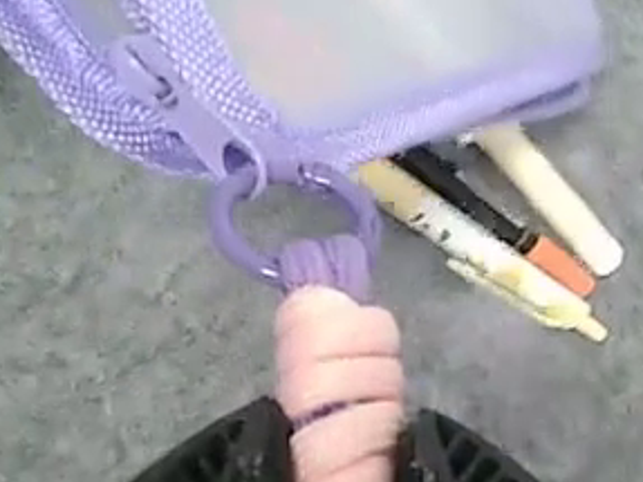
Could you check which is nearer to the camera, the surface at [220, 151] or the surface at [473, 84]?
surface at [220, 151]

what depth is the surface at [449, 16] at
Answer in millimeters. Digits only.
319

Length of the straight line joining the surface at [384, 169] and the surface at [473, 84], in millimeters? Digits only.
38

what depth is the surface at [384, 169] at
Answer in millimeters. Digits only.
298

Distance of the surface at [440, 258] from the lens, in millimeters? Digits only.
306

What depth would a depth sensor at the camera report for the surface at [574, 95], in millimeters? Digits only.
333

Where along the depth axis is the surface at [637, 90], counting from the camera, in millimeters? Digits only.
343

